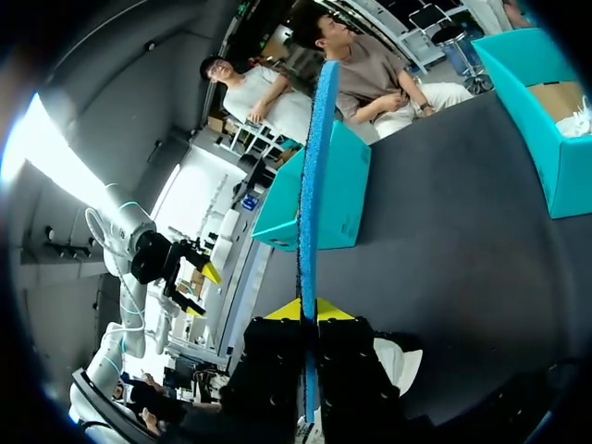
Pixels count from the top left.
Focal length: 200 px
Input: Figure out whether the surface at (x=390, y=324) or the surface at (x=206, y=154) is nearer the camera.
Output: surface at (x=390, y=324)
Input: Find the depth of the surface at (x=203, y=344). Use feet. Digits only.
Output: 7
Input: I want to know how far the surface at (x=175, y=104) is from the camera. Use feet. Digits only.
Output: 9
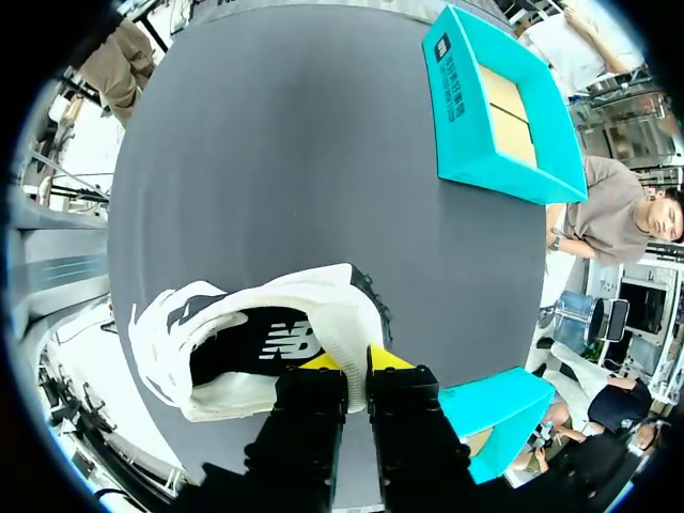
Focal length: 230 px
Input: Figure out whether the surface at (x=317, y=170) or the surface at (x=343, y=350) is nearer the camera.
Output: surface at (x=343, y=350)
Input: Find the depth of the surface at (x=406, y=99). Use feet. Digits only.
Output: 1
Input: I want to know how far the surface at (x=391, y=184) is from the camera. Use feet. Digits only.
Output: 1
